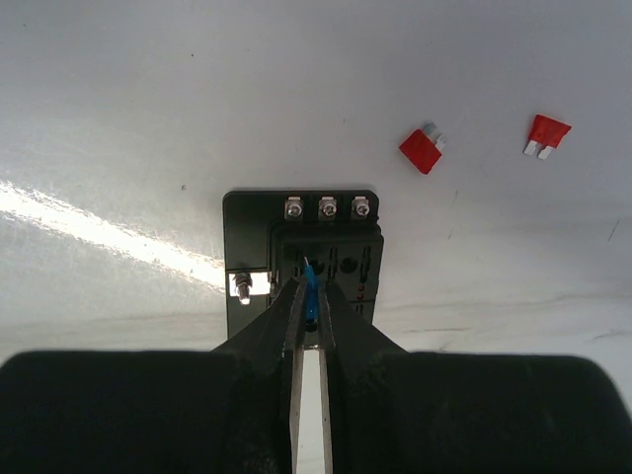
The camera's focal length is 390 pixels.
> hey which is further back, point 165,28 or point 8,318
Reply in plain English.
Point 8,318 is more distant.
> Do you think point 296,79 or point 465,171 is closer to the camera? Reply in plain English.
The nearer one is point 296,79.
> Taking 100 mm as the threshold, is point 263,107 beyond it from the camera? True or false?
true
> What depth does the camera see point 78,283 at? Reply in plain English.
It's about 170 mm away.
